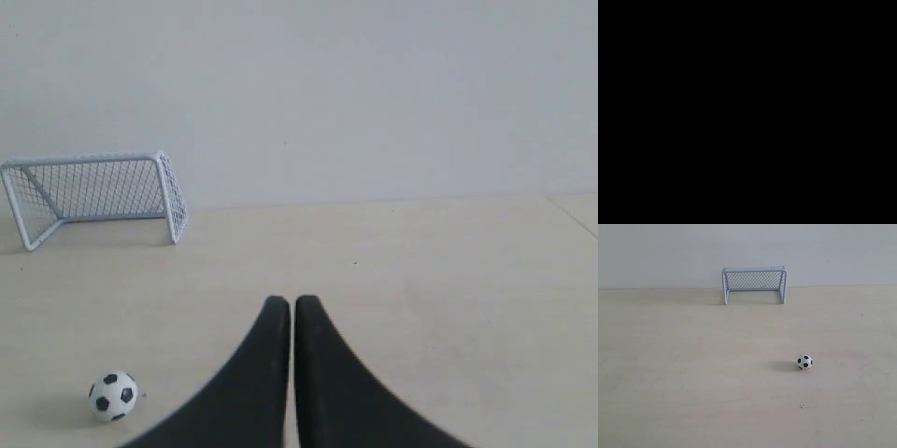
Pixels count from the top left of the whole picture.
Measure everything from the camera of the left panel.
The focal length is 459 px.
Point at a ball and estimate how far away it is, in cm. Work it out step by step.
Position in the image: (115, 397)
Edges: (107, 374), (122, 417)
Apparent size = sqrt((122 - 107)^2 + (417 - 374)^2) = 46 px
Actual size ≈ 3.4 cm
Distance = focal length * actual size / apparent size = 459 * 3.4 / 46 = 33.9 cm
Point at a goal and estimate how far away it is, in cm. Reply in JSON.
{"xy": [94, 191], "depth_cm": 66.8}
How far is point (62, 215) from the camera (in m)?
0.68
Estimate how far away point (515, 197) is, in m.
0.68
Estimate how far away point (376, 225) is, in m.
0.63
